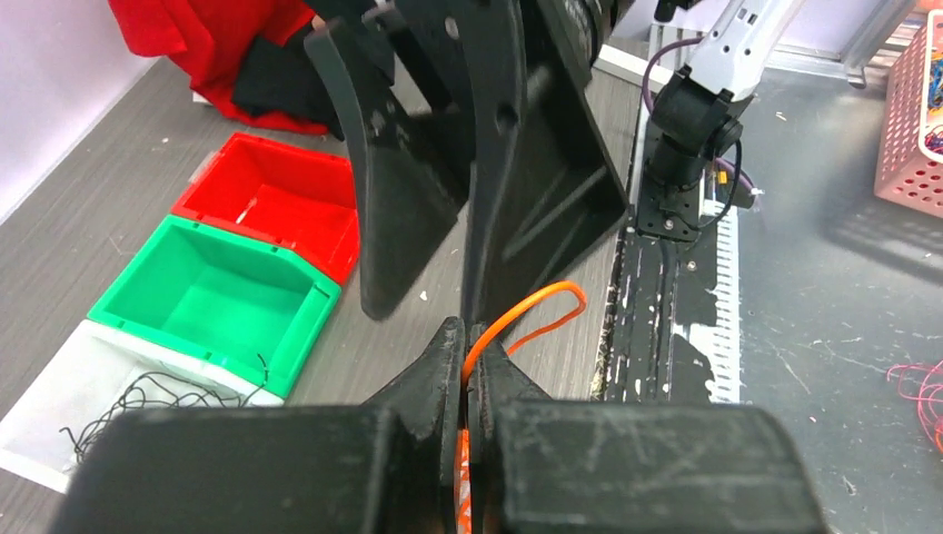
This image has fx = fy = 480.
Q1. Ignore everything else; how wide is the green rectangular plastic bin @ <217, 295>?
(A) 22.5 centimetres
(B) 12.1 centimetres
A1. B

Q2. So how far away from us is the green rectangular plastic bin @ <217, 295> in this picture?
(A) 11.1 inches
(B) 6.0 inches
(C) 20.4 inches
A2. C

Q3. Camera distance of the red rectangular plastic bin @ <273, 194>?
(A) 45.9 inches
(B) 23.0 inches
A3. B

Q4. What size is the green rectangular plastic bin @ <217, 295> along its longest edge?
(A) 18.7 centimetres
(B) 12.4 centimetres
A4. A

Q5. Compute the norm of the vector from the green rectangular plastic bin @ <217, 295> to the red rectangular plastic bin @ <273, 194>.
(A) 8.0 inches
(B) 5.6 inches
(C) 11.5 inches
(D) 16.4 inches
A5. B

